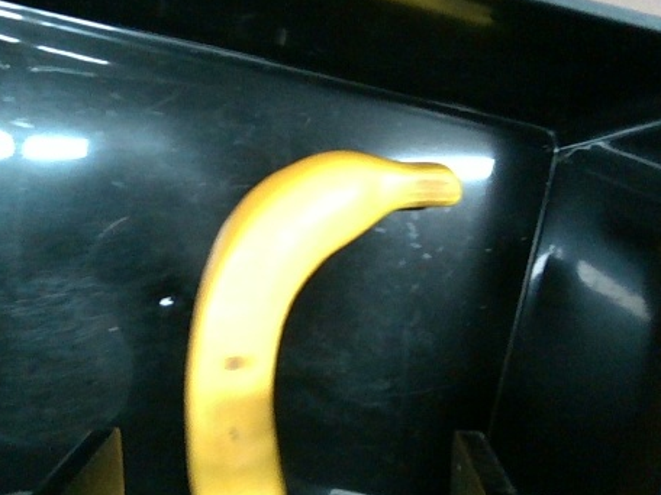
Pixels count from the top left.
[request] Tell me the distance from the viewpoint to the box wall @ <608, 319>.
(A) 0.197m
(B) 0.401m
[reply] (A) 0.197m
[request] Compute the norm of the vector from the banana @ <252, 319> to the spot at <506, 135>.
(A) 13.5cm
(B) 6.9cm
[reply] (A) 13.5cm
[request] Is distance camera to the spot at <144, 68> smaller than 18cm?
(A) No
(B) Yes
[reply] (A) No
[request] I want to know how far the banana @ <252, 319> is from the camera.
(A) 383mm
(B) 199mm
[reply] (B) 199mm
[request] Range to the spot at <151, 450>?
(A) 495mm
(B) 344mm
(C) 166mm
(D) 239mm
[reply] (D) 239mm
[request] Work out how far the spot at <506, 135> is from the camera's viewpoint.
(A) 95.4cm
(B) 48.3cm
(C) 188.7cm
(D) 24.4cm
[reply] (D) 24.4cm
